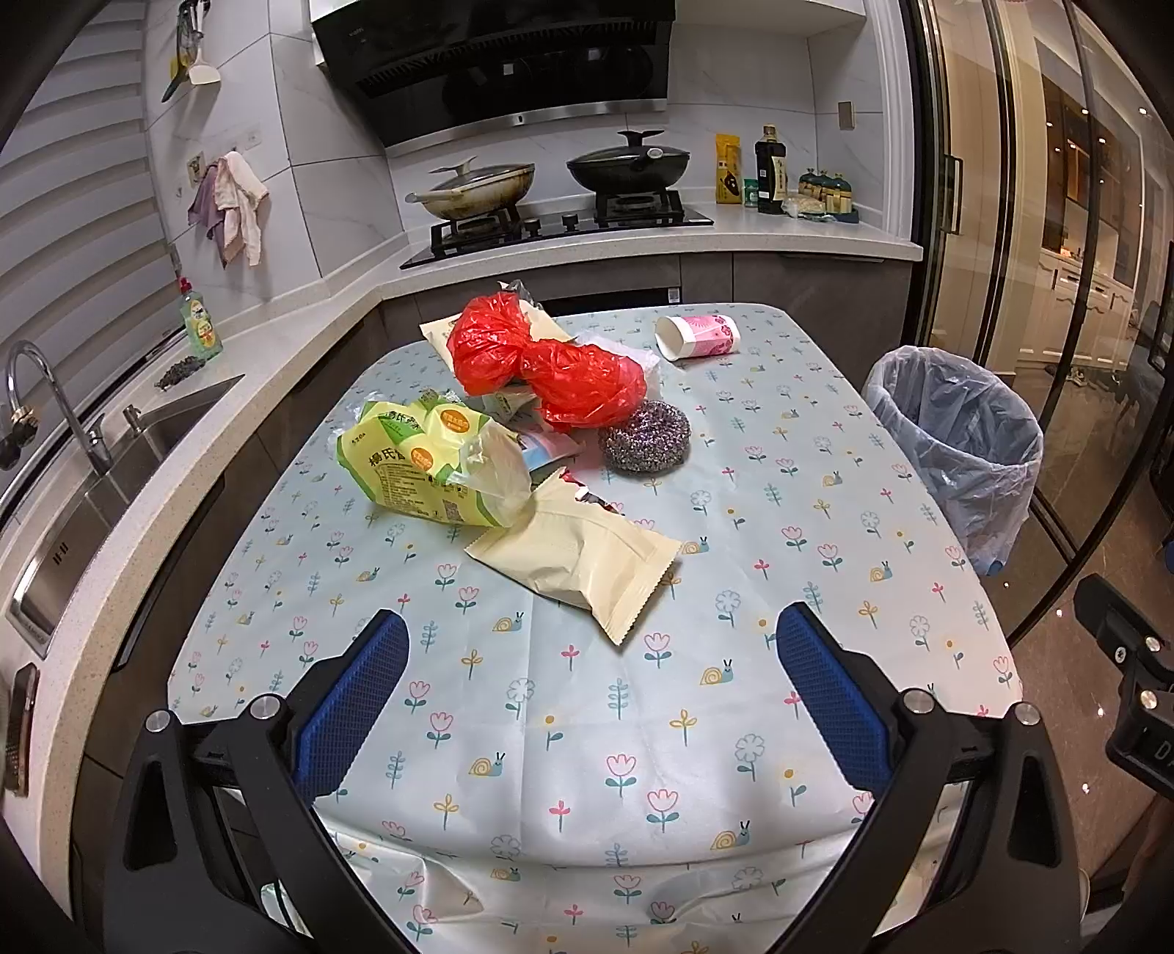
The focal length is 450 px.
> If y increases upward from the bottom of the image, is the y of the cream foil snack wrapper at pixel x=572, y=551 minus the y of the pink paper cup positive or negative?
Negative.
> Measuring distance in pixels from the image's bottom edge, which of the pink paper cup or the cream foil snack wrapper is farther?
The pink paper cup.
